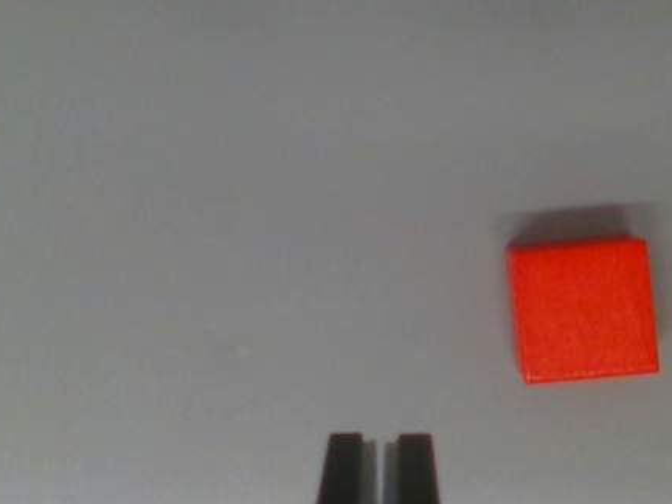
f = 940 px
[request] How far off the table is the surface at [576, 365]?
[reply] 2.0 centimeters
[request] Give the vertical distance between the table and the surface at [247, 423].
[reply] 0.0 centimeters
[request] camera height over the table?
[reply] 33.4 centimeters
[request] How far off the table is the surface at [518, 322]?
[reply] 1.7 centimeters
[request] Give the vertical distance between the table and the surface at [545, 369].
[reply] 2.0 centimeters
